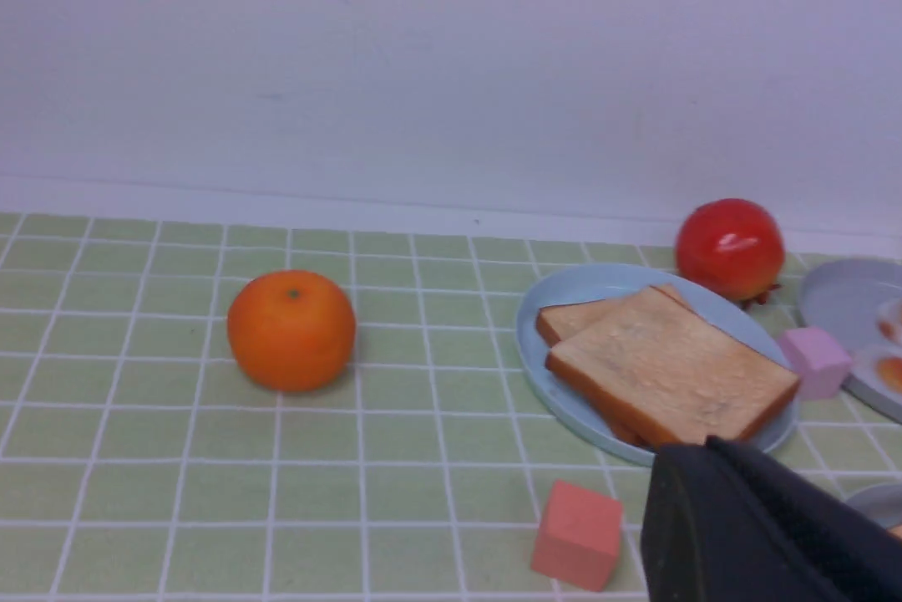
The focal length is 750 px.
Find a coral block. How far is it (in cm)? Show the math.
Pixel: (579, 534)
Edge pixels: (540, 524), (619, 549)
Apparent size = √((619 − 540)² + (549 − 524)²) = 83 px
Physical size ≈ 3.9 cm
Distance from the camera = focal length × physical size ÷ apparent size = 750 × 3.9 ÷ 83 = 35.2 cm
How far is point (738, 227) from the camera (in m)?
0.534
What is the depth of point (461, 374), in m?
0.489
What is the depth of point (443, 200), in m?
0.640
